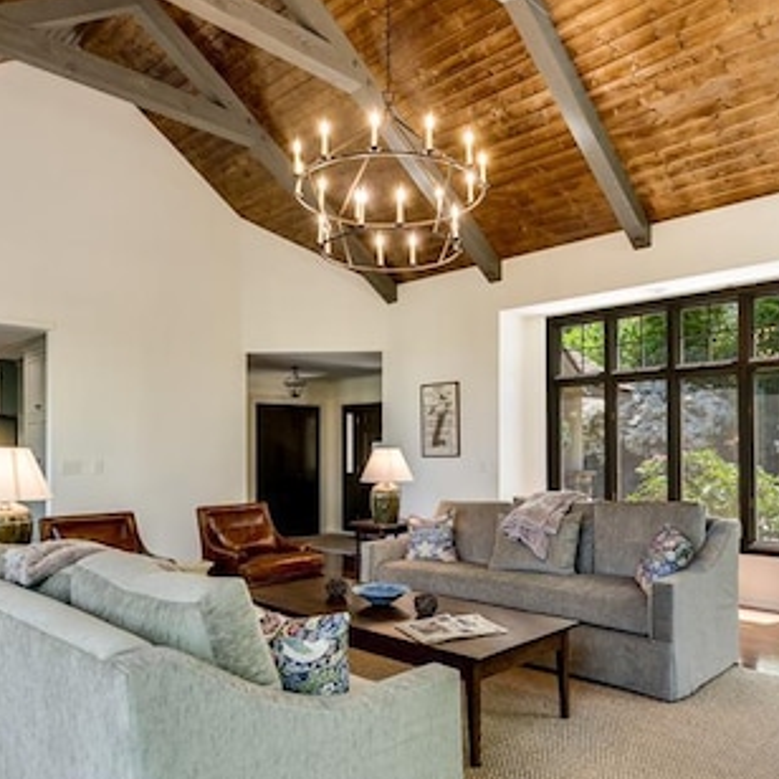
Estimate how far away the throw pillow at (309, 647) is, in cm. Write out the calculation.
Endpoints: (260, 624), (349, 624)
Real size ≈ 24.2 cm
Apparent size = 349 - 260 = 89 px
Focal length ≈ 690 px
Depth = focal length * real size / apparent size = 690 * 24.2 / 89 = 187.6 cm
